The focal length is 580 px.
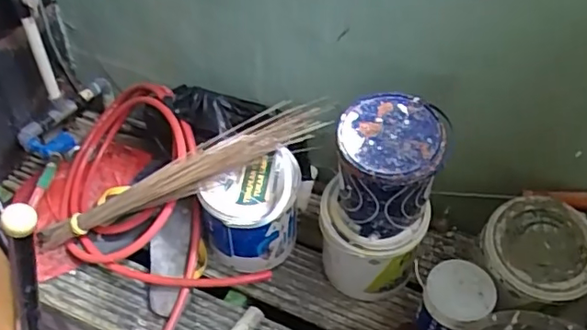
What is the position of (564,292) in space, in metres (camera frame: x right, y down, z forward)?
(0.410, 0.193, 0.877)

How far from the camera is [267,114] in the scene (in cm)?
96.1

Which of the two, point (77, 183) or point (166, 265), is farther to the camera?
point (77, 183)

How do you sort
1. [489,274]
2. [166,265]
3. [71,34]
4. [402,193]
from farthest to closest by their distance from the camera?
[71,34]
[166,265]
[489,274]
[402,193]

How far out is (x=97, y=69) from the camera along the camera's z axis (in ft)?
4.076

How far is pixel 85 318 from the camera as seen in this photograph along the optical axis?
101.3 centimetres

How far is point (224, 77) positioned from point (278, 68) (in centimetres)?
11.5

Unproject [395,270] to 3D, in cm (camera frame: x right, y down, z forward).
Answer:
(16.9, 17.5, 96.2)

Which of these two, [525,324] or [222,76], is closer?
[525,324]

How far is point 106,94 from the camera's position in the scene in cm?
123.4

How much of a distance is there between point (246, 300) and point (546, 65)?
0.658 m

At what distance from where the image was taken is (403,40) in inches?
37.95

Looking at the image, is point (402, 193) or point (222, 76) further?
point (222, 76)

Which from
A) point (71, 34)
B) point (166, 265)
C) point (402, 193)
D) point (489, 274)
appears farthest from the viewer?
point (71, 34)

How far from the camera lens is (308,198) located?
3.871ft

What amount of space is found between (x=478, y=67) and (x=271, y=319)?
56.7 centimetres

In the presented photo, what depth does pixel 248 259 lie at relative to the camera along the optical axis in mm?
1066

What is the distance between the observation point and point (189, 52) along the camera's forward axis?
1103 millimetres

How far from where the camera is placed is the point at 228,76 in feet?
3.639

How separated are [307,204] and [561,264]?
483mm

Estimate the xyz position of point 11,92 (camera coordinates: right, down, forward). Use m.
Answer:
(-0.545, -0.140, 1.119)

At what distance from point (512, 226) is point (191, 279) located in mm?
548

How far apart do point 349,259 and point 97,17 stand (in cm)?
66.1
